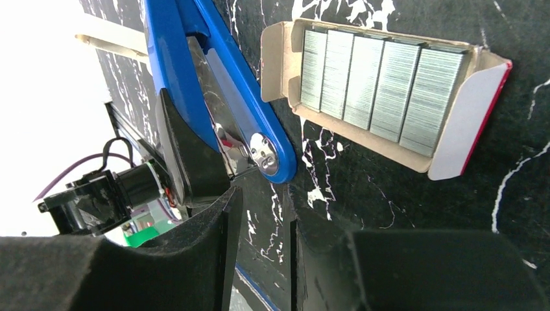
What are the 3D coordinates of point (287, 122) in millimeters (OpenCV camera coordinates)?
(7, -21, 162)

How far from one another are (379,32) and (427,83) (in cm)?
2.7

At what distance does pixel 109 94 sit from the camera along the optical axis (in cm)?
59.6

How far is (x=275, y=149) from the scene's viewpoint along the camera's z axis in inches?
6.56

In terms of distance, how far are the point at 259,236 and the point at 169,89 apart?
0.493 ft

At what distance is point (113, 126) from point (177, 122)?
0.61 meters

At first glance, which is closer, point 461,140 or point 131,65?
point 461,140

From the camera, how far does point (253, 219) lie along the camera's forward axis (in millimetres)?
247

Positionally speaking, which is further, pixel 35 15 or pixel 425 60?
pixel 35 15

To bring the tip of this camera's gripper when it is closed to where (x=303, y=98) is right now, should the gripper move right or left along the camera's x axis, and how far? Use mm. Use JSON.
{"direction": "right", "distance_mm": 21}

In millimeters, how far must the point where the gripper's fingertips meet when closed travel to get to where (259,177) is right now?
63

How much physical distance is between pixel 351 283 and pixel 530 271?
0.85 inches

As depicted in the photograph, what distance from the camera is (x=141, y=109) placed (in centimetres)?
42.6

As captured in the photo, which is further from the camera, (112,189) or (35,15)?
(35,15)

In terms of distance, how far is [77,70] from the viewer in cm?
56.8

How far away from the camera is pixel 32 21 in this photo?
49.6 centimetres

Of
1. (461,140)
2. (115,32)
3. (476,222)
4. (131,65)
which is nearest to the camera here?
(461,140)

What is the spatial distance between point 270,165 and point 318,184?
0.03 metres

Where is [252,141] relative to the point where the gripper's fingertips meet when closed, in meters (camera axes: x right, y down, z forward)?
(-0.007, -0.028, 0.029)

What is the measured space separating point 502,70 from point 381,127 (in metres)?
0.04

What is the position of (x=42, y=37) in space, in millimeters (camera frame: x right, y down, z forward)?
(-429, -222, 513)

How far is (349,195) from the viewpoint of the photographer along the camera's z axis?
14.4 centimetres

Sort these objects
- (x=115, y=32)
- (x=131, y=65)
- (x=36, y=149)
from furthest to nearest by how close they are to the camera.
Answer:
(x=36, y=149)
(x=131, y=65)
(x=115, y=32)

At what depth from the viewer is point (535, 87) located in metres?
0.07

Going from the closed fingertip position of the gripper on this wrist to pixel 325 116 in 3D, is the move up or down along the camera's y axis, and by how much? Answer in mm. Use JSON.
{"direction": "up", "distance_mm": 37}

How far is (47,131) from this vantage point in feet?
1.91

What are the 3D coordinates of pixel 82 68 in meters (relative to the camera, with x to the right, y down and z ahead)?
(-0.396, -0.185, 0.571)
